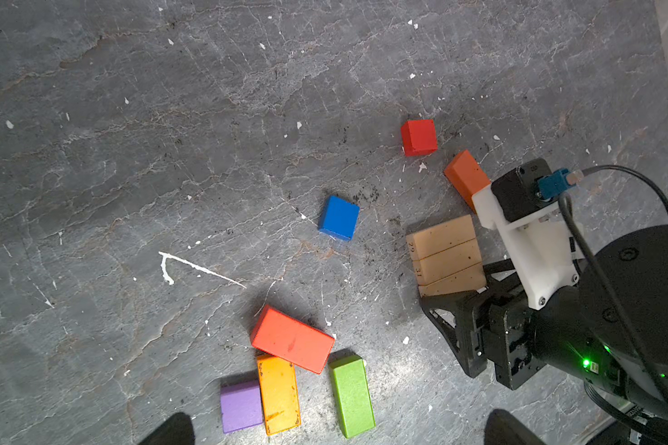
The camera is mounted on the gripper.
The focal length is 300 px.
Would a rightward swipe starting at the purple cube at (x=239, y=398), as seen by the camera, head toward the green bar?
Answer: Yes.
If you nudge a selection box from the purple cube at (x=239, y=398) to the green bar on this image using arrow keys, do you press right or left?
Answer: Right.
